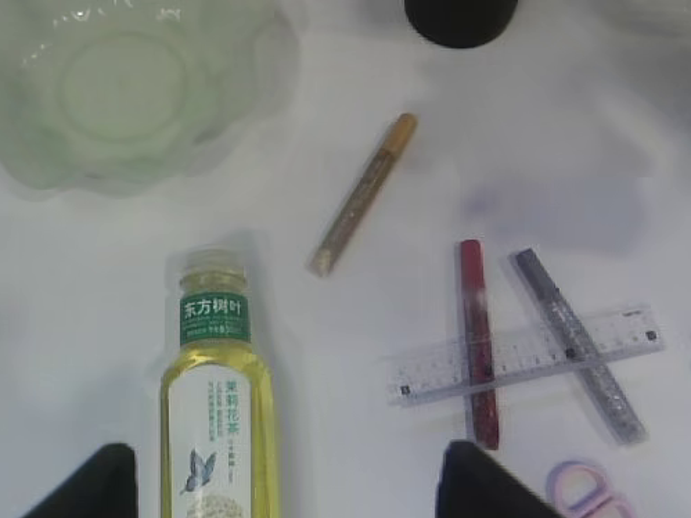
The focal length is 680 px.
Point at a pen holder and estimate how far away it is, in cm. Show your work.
Position in the image: (461, 21)
Opposite edges: (411, 24), (507, 24)
Apparent size = 507 - 411 = 96 px
Real size ≈ 6.6 cm
Distance = focal length × real size / apparent size = 680 × 6.6 / 96 = 46.8 cm
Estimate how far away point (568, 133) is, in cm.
46.7
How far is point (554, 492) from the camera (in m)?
0.392
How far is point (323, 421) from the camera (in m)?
0.411
